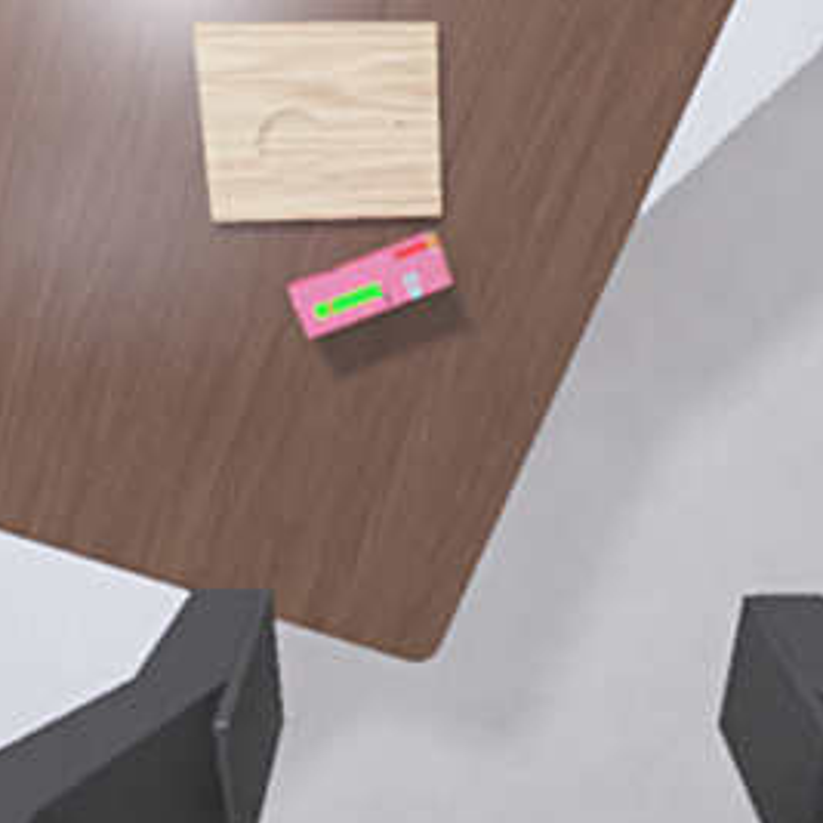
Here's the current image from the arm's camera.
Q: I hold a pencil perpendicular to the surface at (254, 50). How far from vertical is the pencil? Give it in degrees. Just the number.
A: 0
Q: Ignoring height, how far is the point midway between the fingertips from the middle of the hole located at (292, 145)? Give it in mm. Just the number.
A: 111
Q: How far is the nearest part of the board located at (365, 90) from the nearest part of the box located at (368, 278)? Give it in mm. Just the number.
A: 9
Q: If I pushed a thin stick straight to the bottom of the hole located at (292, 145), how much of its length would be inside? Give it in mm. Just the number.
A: 4
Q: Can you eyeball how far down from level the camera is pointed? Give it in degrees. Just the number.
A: 77
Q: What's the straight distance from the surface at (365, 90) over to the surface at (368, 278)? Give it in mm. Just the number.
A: 104
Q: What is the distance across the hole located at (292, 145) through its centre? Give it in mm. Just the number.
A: 36
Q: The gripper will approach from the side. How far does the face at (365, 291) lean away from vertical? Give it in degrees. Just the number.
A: 90
